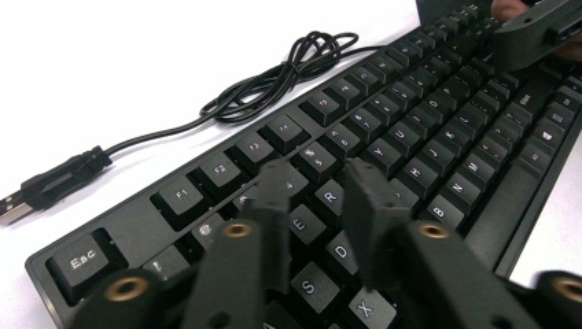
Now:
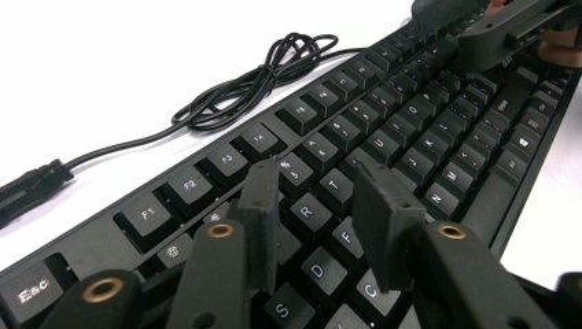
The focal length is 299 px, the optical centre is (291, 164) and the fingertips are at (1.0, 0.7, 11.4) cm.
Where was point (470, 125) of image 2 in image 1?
[491, 119]
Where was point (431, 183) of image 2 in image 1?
[452, 174]
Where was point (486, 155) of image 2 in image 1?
[508, 148]
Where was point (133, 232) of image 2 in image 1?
[169, 211]
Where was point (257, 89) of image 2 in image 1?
[280, 84]
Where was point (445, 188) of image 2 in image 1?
[466, 178]
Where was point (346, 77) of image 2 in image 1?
[367, 72]
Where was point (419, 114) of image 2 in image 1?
[439, 107]
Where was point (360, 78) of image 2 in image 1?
[380, 73]
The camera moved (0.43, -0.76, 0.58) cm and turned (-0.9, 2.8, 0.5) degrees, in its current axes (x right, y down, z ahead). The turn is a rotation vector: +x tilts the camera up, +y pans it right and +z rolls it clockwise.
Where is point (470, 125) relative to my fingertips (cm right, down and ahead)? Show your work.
Same point in image 1: (491, 119)
Lens distortion: small
Corrected for the turn = (491, 119) rotated by (0.9, -2.8, -0.5) degrees = (471, 114)
Disparity in y = 114 - 125 = -11 px
Pixels from centre = 114 - 164 = -50 px
Depth = (focal length * move down - pixels from centre * move ahead) / disparity = (299 * (-0.76) - (-50) * 0.58) / (-11) = (-227.24 - (-29)) / (-11) = -198.24 / (-11) = 18.0 cm
Right of the camera = (x - centre x) * depth / focal length = (470 - 291) * 18.0 / 299 = 10.8 cm
Down from the camera = (y - centre y) * depth / focal length = (125 - 164) * 18.0 / 299 = -2.3 cm
Offset = (right, down, depth) - fingertips = (10.8, -2.3, 18.0) - (1.0, 0.7, 11.4) = (9.8, -3.0, 6.6) cm
If I closed now, would that point be between the fingertips? no
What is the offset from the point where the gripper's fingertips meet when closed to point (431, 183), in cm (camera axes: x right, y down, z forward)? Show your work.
Same point in image 1: (452, 174)
Lens distortion: small
Corrected for the turn = (452, 174) rotated by (0.9, -2.8, -0.5) degrees = (434, 168)
Disparity in y = 168 - 183 = -15 px
Pixels from centre = 168 - 164 = 4 px
Depth = (focal length * move down - pixels from centre * move ahead) / disparity = (299 * (-0.76) - 4 * 0.58) / (-15) = (-227.24 - 2.32) / (-15) = -229.56 / (-15) = 15.3 cm
Right of the camera = (x - centre x) * depth / focal length = (431 - 291) * 15.3 / 299 = 7.2 cm
Down from the camera = (y - centre y) * depth / focal length = (183 - 164) * 15.3 / 299 = 1.0 cm
Offset = (right, down, depth) - fingertips = (7.2, 1.0, 15.3) - (1.0, 0.7, 11.4) = (6.2, 0.3, 3.9) cm
If I closed now, would that point be between the fingertips? no
